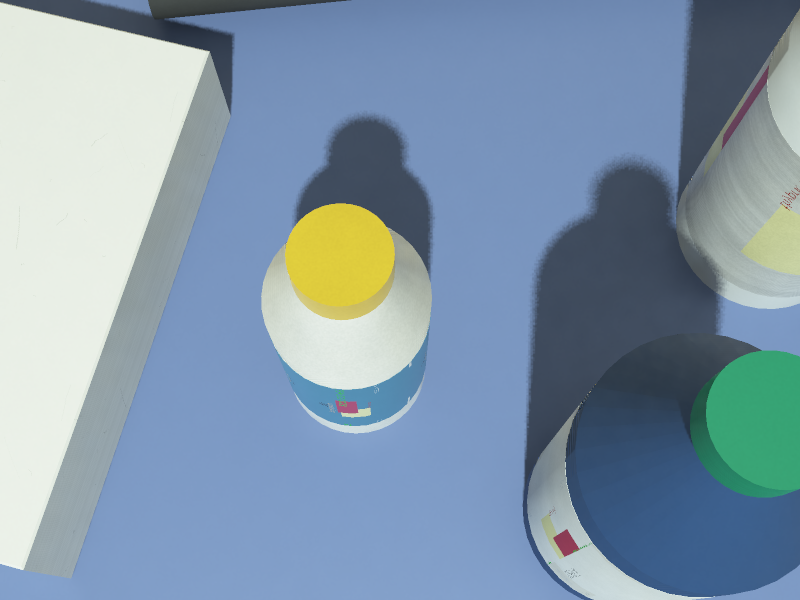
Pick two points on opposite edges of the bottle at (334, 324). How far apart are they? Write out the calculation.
Real span ≈ 5.1 cm
Edge pixels: (276, 350), (430, 283)
Span in the image = √((430 − 276)² + (350 − 283)²) = 168 px
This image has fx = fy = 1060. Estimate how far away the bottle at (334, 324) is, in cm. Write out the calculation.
Depth = focal length × real span ÷ span in the image = 1060 × 5.1 ÷ 168 = 32.2 cm
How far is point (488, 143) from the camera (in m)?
0.438
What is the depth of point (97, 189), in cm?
37.4
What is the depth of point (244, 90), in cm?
44.5
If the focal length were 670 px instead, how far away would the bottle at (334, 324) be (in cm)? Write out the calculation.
Depth = focal length × real span ÷ span in the image = 670 × 5.1 ÷ 168 = 20.3 cm
